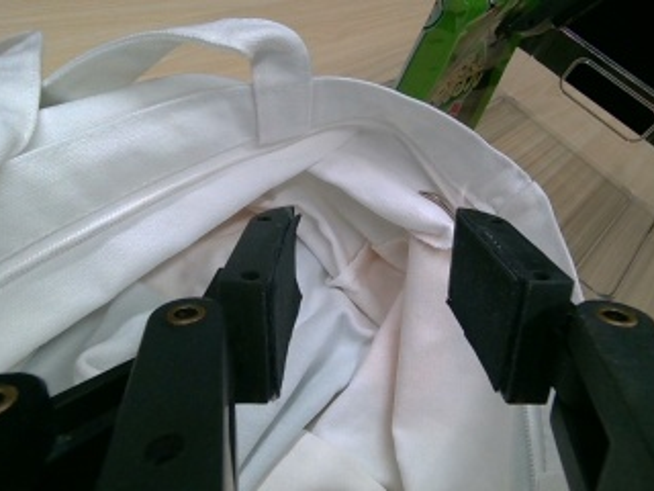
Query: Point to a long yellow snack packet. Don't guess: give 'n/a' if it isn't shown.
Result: n/a
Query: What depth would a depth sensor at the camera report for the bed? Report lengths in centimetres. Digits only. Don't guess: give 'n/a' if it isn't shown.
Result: n/a
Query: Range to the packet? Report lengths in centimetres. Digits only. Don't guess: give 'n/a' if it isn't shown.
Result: 21.0
